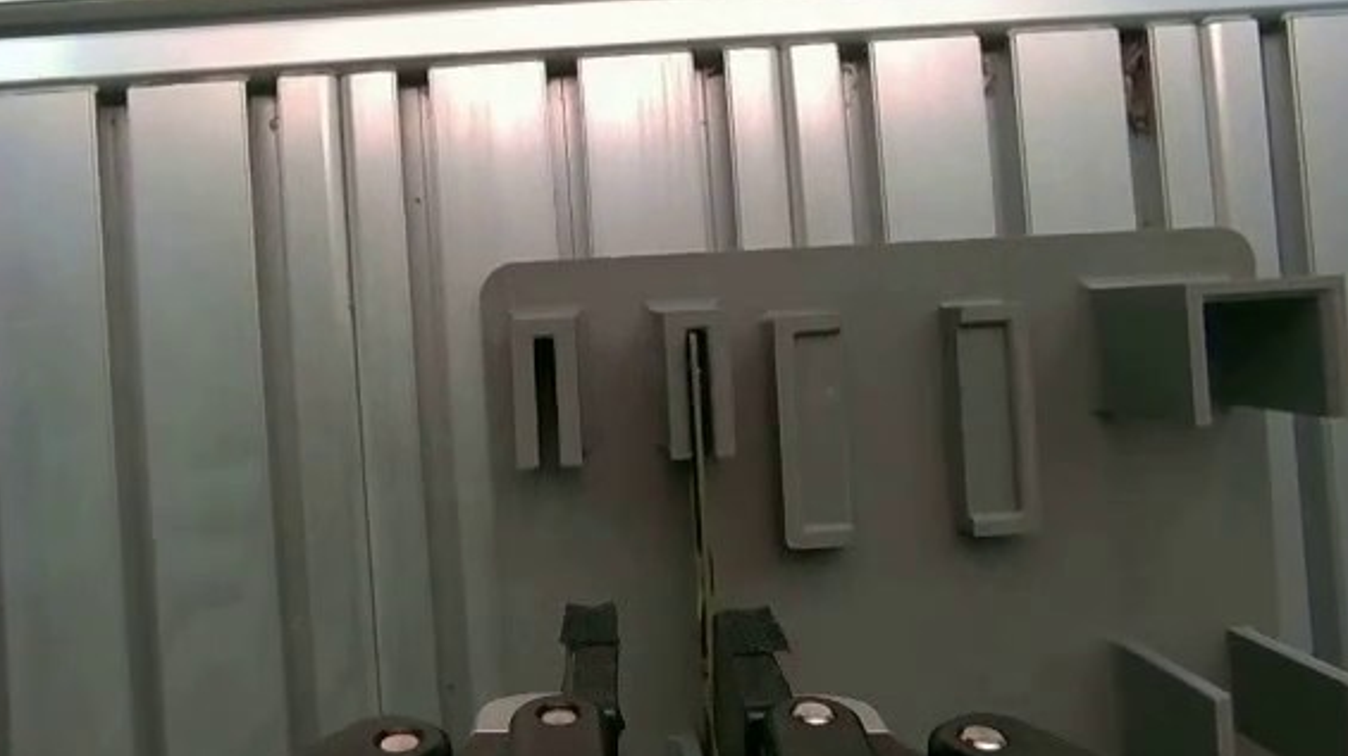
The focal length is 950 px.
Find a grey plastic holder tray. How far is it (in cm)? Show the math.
Location: (969, 511)
Opposite edges: (499, 564), (1271, 528)
Size in the image = √((1271 - 499)² + (564 - 528)²) = 773 px
True size ≈ 20.5 cm
Depth = focal length · true size / size in the image = 950 · 20.5 / 773 = 25.2 cm
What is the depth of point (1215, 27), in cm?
26.1
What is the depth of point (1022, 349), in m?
0.238
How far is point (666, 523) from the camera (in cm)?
24.3
